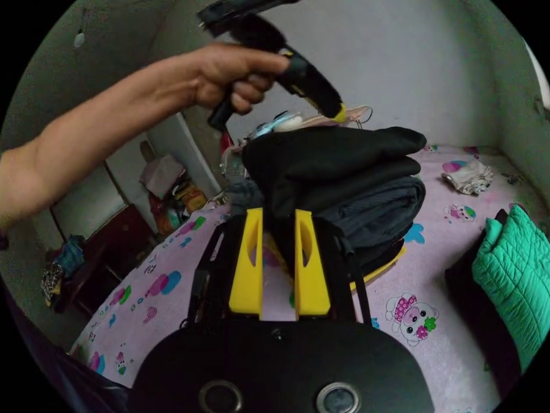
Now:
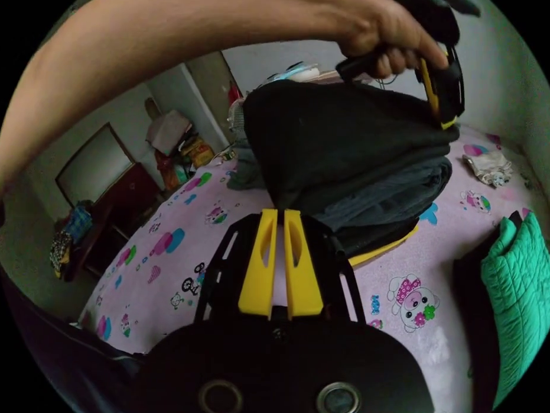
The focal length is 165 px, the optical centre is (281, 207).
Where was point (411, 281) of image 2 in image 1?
[407, 299]
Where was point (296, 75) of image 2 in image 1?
[282, 124]
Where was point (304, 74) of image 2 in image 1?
[288, 123]
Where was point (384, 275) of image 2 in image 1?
[379, 298]
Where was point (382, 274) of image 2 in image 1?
[377, 298]
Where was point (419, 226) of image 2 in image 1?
[406, 247]
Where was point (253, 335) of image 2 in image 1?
on the gripper
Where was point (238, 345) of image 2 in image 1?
on the gripper
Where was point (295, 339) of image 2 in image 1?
on the gripper
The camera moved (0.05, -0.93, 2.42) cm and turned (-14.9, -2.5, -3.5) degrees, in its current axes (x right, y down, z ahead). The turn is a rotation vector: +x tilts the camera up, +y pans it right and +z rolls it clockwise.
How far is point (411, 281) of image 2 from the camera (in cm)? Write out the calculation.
Match in image 1: (407, 299)
Lens distortion: too large to triangulate
Estimated depth ≈ 19.3 cm
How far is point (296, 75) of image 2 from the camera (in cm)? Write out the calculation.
Match in image 1: (282, 124)
Lens distortion: too large to triangulate
Estimated depth ≈ 47.2 cm
